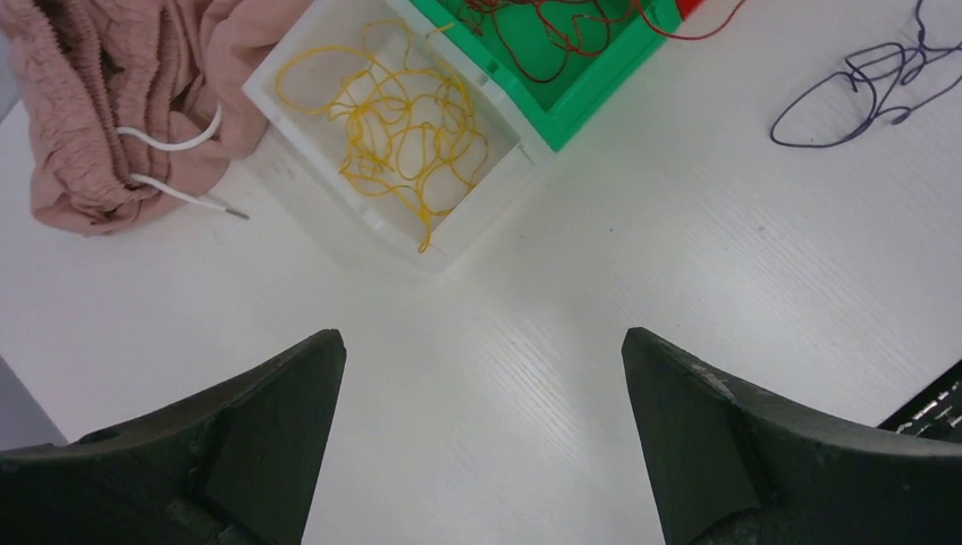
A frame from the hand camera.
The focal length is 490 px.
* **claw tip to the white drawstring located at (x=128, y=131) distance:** 378 mm
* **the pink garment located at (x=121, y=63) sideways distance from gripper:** Left by 283 mm
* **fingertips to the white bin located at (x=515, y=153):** 211 mm
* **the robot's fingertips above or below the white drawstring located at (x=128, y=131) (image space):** Below
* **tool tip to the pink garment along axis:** 289 mm
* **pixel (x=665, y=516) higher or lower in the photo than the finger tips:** Lower
